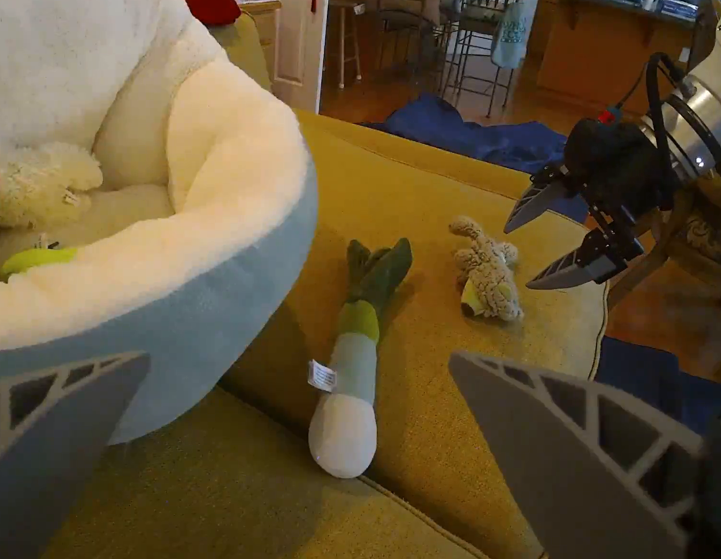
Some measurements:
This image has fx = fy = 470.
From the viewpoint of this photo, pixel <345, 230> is 0.60 m away.
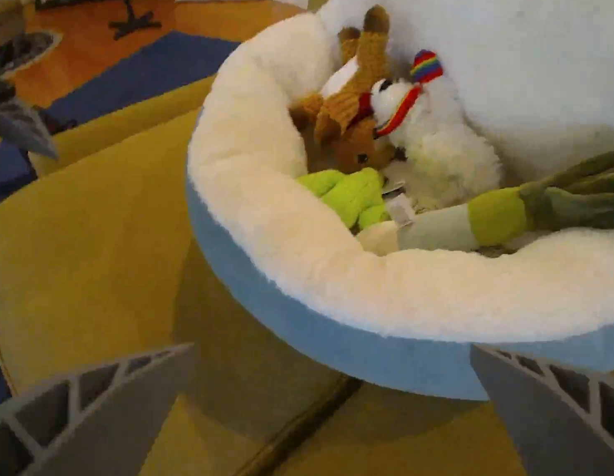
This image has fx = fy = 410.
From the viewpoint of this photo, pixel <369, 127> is 0.42 m away.
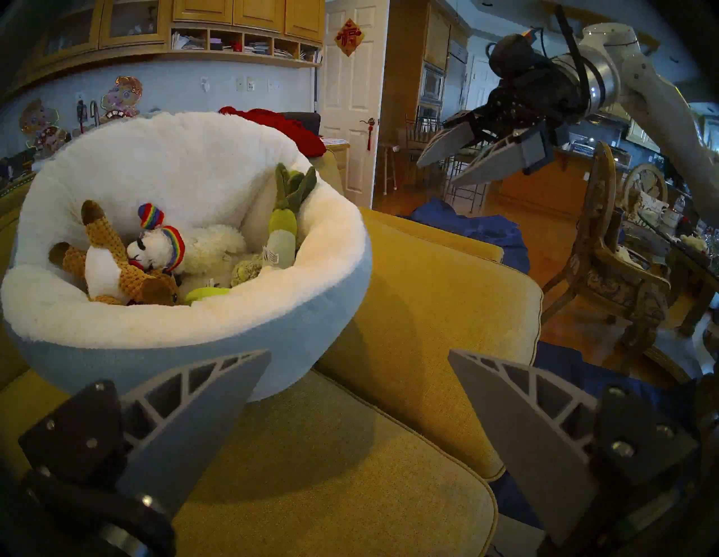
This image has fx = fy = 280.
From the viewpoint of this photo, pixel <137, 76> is 1.32 m away.
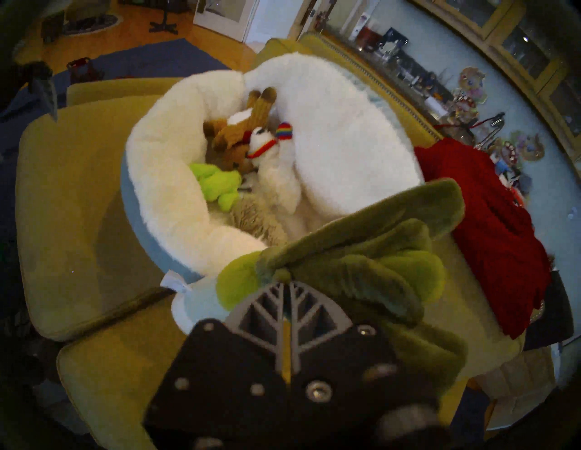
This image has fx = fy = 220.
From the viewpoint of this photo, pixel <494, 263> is 0.44 m away.
